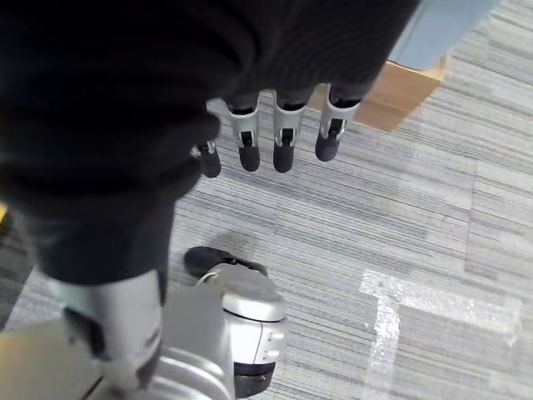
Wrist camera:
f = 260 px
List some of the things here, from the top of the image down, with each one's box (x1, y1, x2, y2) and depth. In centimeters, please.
1. brown cardboard box: [309, 58, 446, 131]; 52.7 cm
2. clear tape strip: [360, 270, 522, 400]; 57.4 cm

